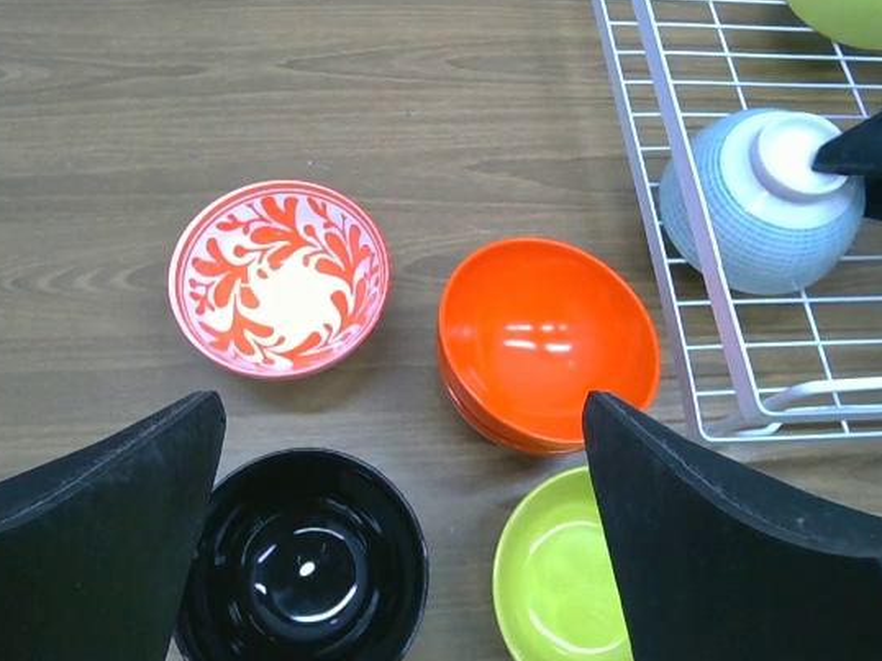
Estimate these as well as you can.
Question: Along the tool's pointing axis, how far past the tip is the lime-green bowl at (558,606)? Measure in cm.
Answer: Looks like 2.0 centimeters.

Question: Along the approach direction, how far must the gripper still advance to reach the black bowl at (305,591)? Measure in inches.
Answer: I'd say 0.8 inches.

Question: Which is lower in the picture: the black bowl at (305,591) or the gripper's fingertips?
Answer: In the picture, the black bowl at (305,591) appears lower than the gripper's fingertips.

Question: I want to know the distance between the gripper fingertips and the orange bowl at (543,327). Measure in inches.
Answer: Distance is 8.2 inches.

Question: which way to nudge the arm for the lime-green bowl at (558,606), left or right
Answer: Right for the lime-green bowl at (558,606).

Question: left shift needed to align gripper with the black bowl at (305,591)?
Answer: yes

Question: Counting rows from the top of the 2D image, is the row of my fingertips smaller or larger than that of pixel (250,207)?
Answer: The row number is larger for the fingertips.

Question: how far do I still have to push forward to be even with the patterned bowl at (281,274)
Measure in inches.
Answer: Roughly 7.3 inches ahead of the tips.

